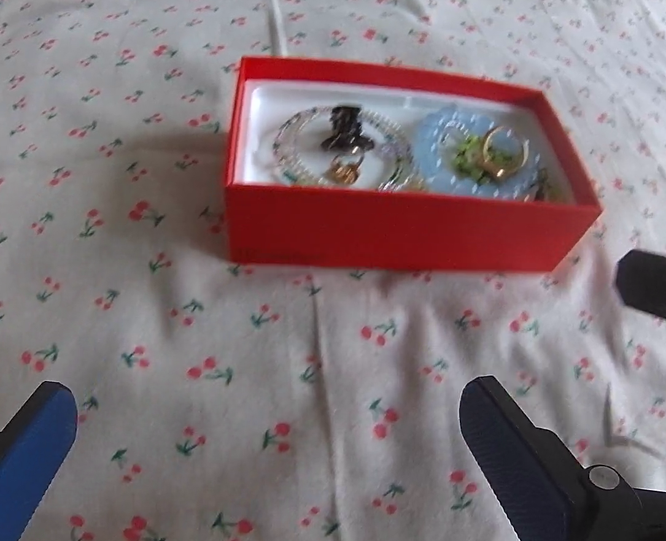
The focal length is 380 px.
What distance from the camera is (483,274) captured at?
9.05 inches

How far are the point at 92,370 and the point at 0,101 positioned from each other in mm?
240

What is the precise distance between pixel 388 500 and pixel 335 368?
0.205ft

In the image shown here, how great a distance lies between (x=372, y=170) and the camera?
21.1cm

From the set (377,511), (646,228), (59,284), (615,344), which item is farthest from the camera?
(646,228)

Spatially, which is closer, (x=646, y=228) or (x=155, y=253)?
(x=155, y=253)

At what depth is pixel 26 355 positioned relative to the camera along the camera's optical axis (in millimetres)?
171

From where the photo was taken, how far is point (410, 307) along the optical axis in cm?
21.6

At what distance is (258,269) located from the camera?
0.213 m

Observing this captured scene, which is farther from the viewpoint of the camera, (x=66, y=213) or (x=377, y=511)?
(x=66, y=213)

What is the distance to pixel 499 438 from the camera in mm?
92

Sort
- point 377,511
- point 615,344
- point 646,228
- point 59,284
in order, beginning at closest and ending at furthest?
point 377,511 → point 59,284 → point 615,344 → point 646,228

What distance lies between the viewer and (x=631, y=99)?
0.336 m

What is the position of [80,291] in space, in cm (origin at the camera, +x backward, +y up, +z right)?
(-19.2, -1.1, -12.0)

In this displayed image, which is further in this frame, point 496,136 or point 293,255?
point 496,136

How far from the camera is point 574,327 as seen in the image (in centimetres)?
22.0

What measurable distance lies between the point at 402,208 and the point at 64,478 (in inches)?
7.21

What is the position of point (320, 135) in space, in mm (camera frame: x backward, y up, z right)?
(-216, 67, -5)

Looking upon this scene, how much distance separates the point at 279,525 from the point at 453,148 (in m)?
0.195

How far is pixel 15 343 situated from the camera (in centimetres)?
17.3

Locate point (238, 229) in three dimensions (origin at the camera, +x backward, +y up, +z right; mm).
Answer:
(-189, 18, -40)

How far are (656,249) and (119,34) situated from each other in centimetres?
42.9

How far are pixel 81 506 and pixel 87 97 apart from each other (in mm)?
257
